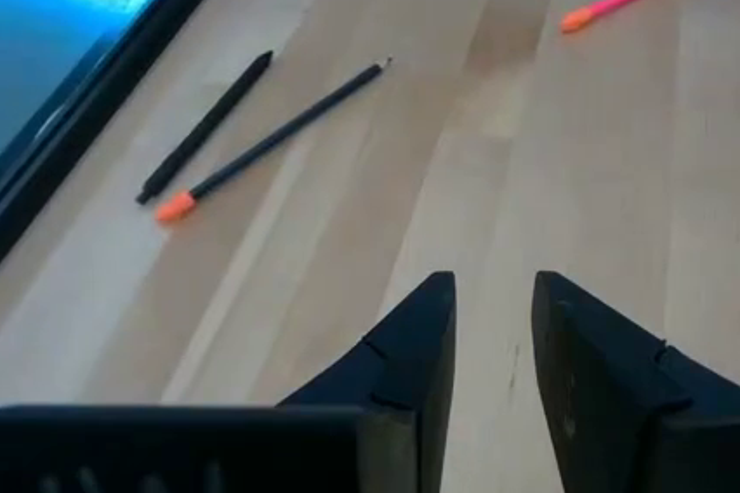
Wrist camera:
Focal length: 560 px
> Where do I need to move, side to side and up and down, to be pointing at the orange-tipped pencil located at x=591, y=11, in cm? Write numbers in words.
right by nine centimetres, up by five centimetres
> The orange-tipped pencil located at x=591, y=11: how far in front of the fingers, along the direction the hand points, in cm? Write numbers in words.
thirty-three centimetres
